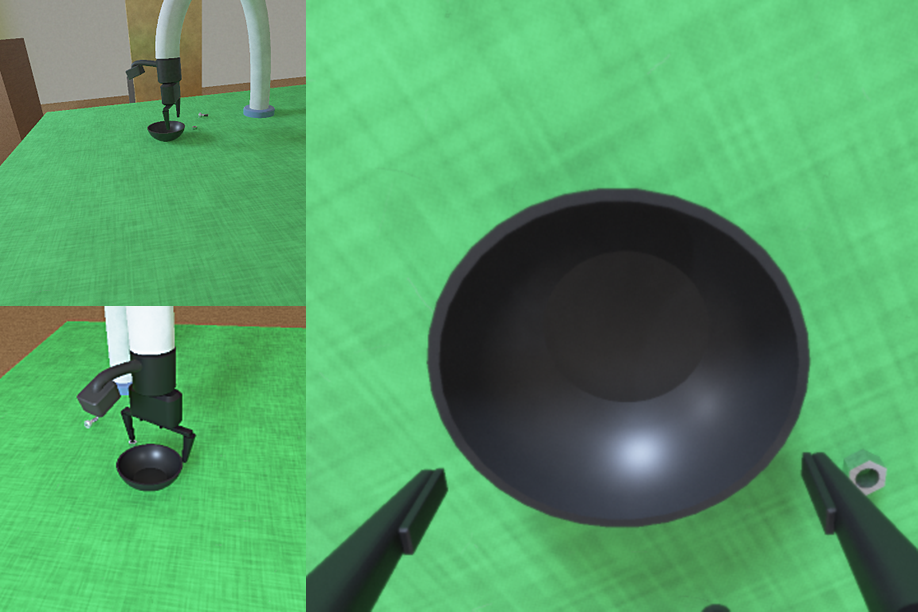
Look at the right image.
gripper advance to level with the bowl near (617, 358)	39 mm
